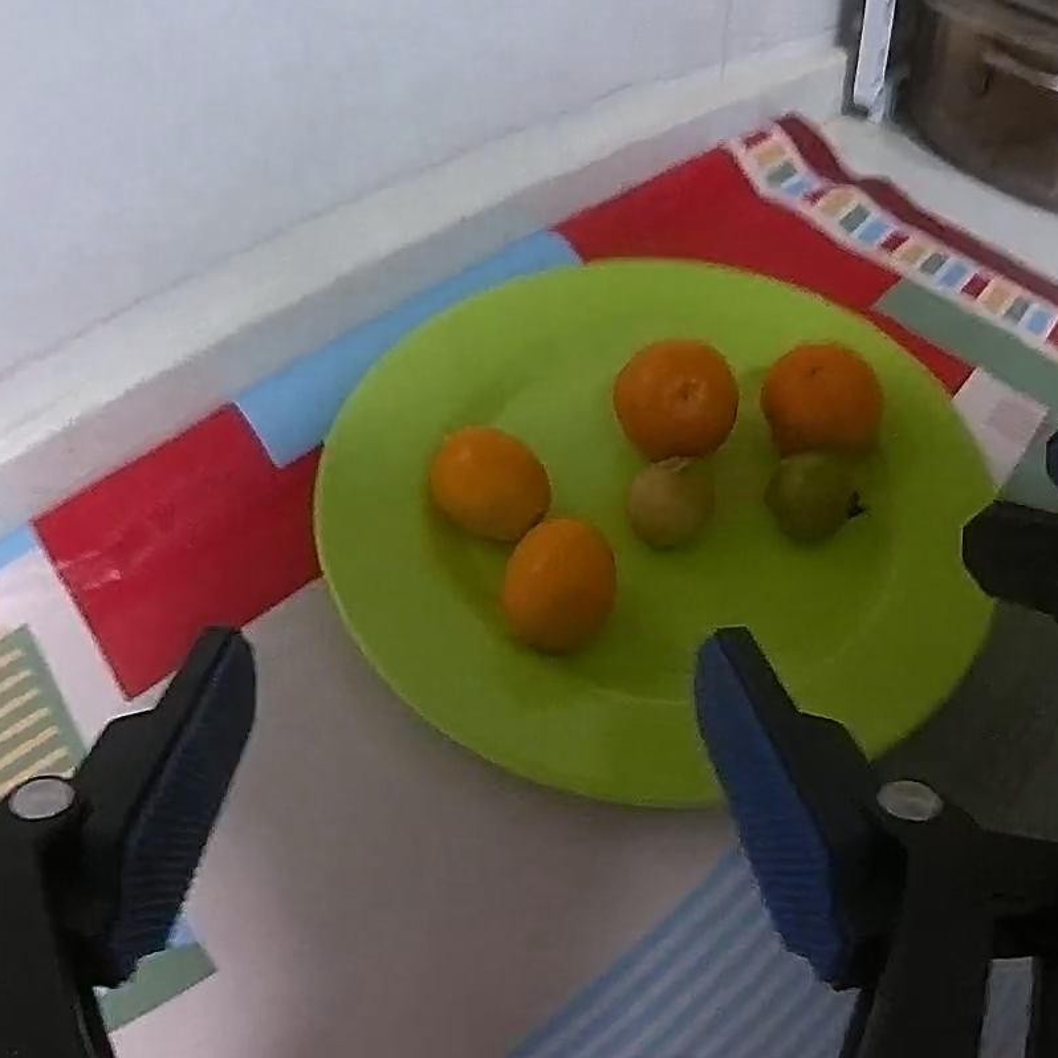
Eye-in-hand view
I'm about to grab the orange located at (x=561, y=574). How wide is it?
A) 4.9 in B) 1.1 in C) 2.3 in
B)
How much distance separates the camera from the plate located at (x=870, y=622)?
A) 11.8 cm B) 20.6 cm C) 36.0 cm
B)
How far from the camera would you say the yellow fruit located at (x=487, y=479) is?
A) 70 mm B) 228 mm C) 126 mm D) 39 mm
B)
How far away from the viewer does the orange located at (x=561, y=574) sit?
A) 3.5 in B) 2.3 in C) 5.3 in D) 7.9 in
D)
